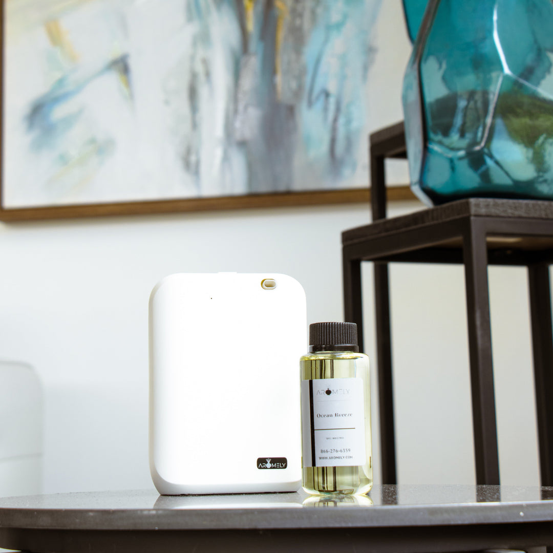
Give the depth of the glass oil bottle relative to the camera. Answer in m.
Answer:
0.908
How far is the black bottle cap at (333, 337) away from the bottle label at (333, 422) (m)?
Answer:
0.071
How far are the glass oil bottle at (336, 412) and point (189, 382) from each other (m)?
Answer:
0.134
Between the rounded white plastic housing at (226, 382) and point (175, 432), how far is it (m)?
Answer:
0.060
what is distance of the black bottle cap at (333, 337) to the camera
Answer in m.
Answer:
0.925
